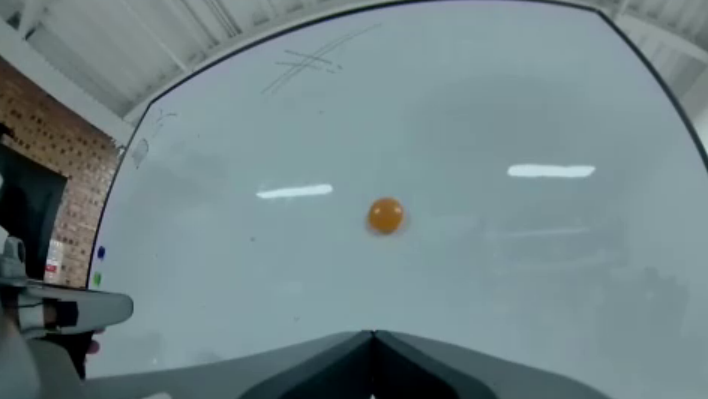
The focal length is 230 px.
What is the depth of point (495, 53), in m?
0.265
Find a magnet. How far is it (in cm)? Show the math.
Position in the image: (386, 215)
Edges: (385, 197), (385, 234)
Size in the image = 234 - 197 = 37 px
Physical size ≈ 3.5 cm
Distance from the camera = focal length × physical size / size in the image = 230 × 3.5 / 37 = 21.8 cm
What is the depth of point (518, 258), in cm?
16.7
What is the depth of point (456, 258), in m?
0.179
